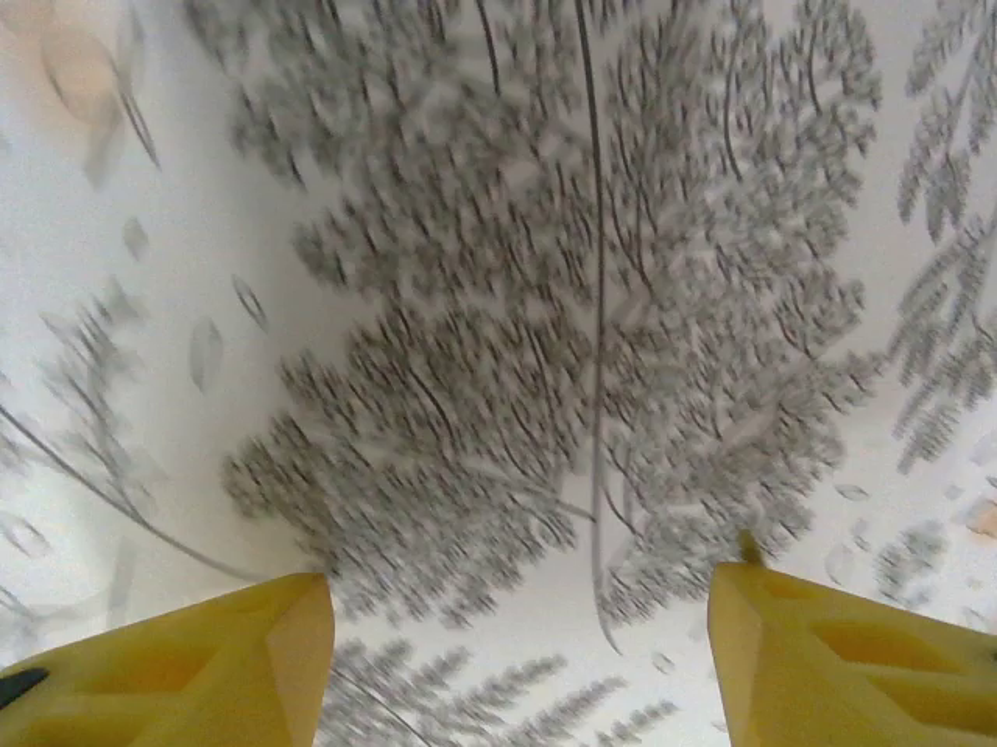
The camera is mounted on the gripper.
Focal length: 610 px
In this image, is the fern-printed worktop cloth at x=465, y=310 less than 3 inches from the tips of the fingers? Answer yes or no.
Yes.
